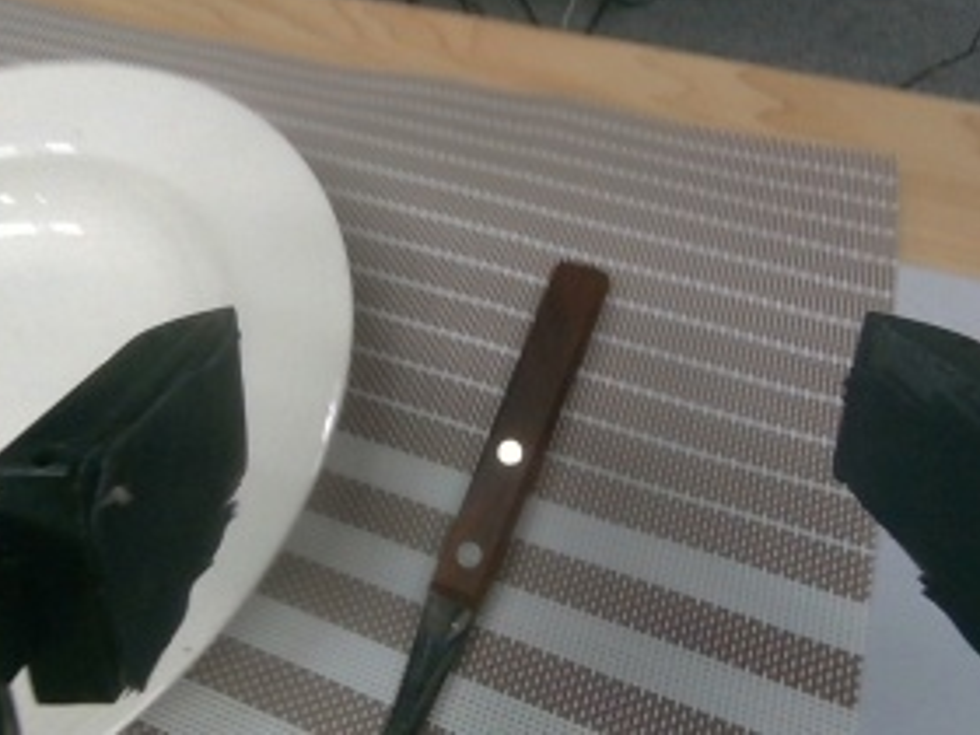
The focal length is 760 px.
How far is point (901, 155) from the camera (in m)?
0.265
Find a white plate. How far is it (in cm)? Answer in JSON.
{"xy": [47, 204], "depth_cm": 23.5}
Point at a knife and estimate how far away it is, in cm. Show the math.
Location: (474, 551)
Edges: (468, 492), (520, 512)
Size in the image = √((520 - 468)² + (512 - 492)²) = 56 px
True size ≈ 1.4 cm
Distance = focal length · true size / size in the image = 760 · 1.4 / 56 = 19.0 cm
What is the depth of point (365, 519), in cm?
19.2
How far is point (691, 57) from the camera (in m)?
0.304
